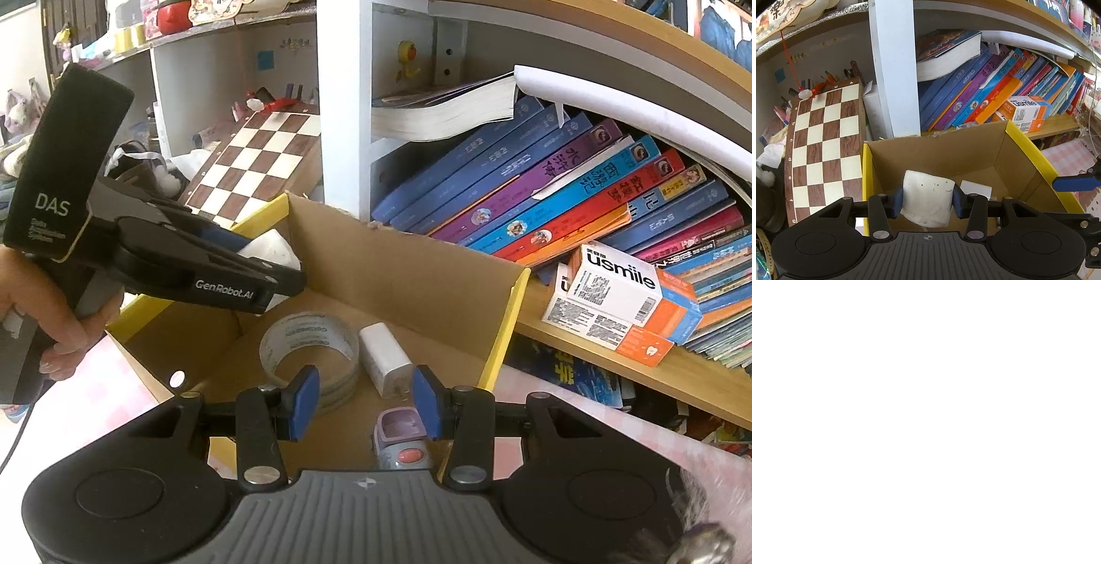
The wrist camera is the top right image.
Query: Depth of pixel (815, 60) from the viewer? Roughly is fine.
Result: 33 cm
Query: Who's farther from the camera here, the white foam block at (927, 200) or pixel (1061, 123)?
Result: pixel (1061, 123)
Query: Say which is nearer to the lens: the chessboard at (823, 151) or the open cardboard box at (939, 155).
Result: the chessboard
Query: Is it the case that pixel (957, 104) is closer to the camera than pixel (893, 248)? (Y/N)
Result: N
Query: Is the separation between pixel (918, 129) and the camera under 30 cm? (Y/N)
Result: Y
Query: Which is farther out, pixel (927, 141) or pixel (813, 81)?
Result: pixel (813, 81)
